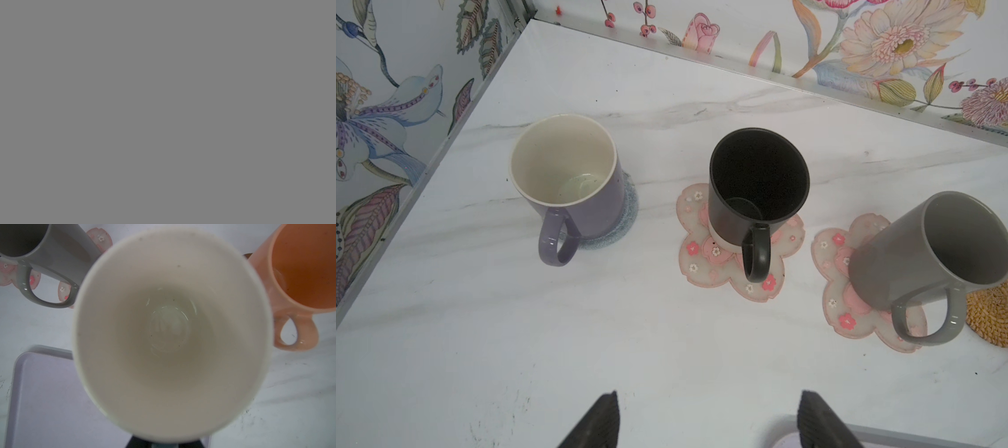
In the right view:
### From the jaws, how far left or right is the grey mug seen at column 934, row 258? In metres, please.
right: 0.175 m

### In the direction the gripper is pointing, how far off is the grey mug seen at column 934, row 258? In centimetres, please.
about 14.1 cm

